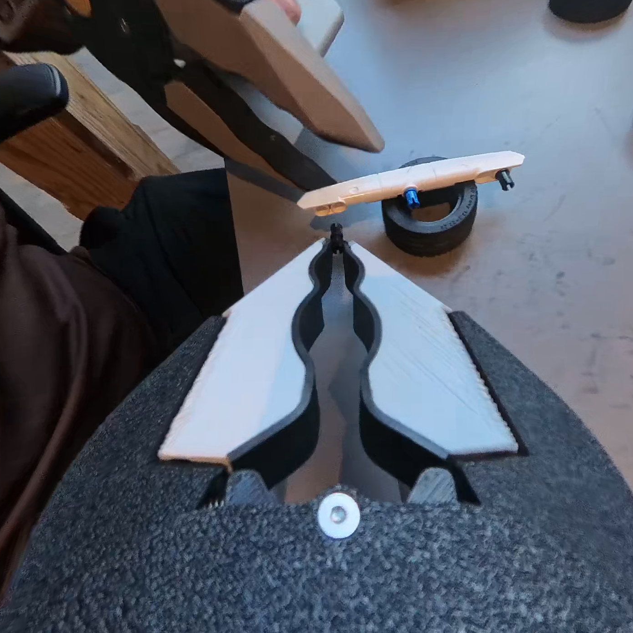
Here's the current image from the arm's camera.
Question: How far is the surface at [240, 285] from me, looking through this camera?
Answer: Around 13.5 in.

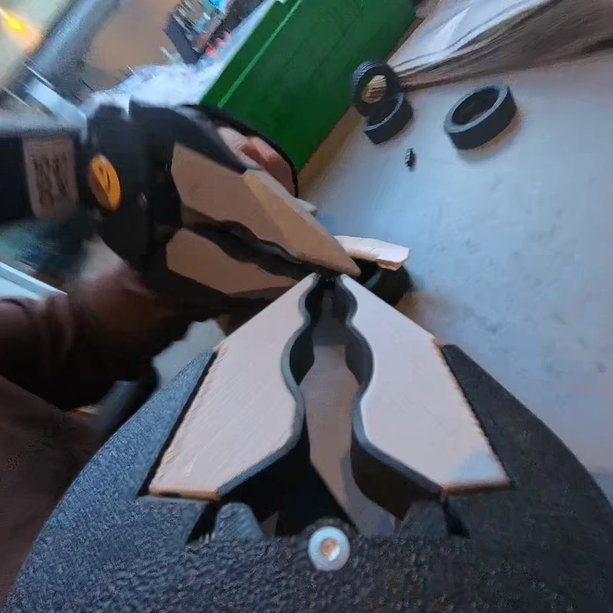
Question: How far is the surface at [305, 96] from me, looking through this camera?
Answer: Around 15.2 in.

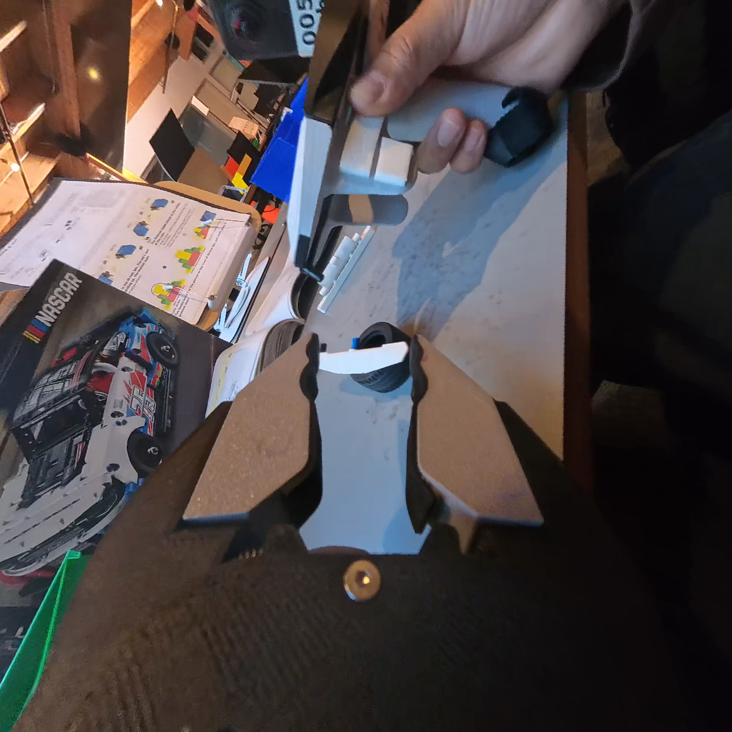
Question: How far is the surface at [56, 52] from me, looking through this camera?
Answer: Around 154.5 in.

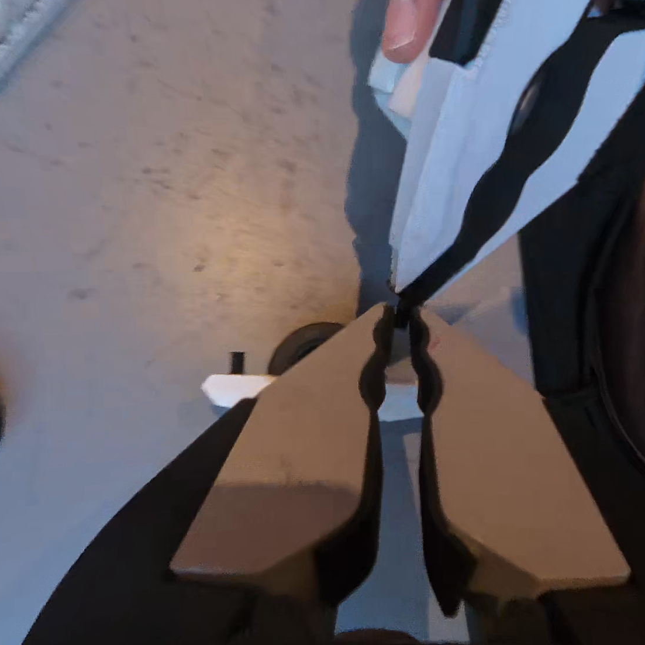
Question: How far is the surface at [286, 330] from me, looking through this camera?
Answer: Around 7.8 in.

